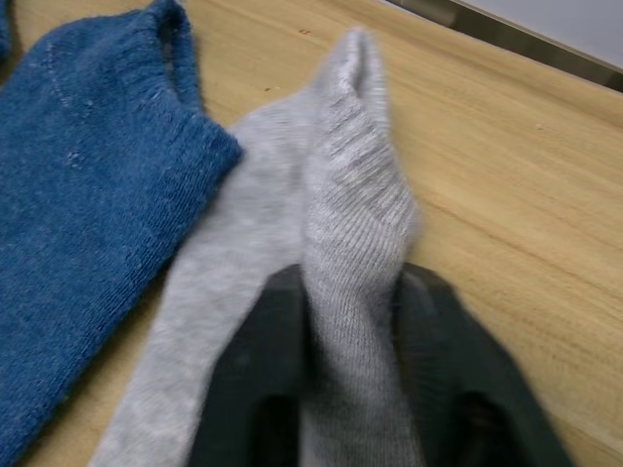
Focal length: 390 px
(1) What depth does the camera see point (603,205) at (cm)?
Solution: 12.7 cm.
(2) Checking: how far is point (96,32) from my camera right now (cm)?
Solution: 15.0 cm.
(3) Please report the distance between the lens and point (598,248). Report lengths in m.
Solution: 0.121 m.
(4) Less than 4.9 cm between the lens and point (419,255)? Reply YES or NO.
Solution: NO.
